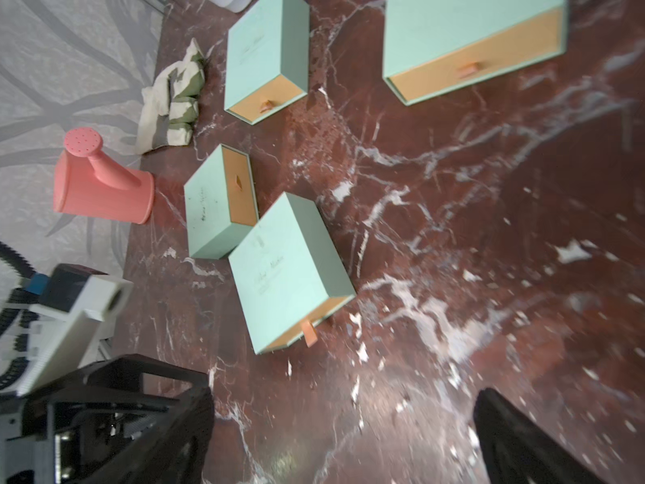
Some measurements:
Question: Is the gripper's aim off the mint-green drawer-style jewelry box at 453,42 by no more than 5 centimetres?
A. No
B. Yes
Answer: A. No

Question: Along the approach direction, how far is the mint-green drawer-style jewelry box at 453,42 past the fingertips?
A. 6 centimetres
B. 12 centimetres
Answer: B. 12 centimetres

